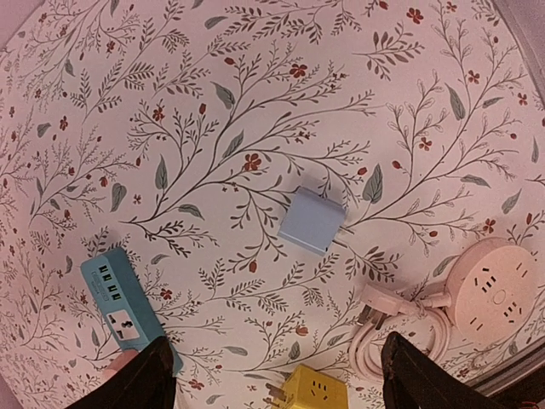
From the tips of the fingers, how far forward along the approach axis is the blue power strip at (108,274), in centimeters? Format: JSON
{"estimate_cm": 14.0}
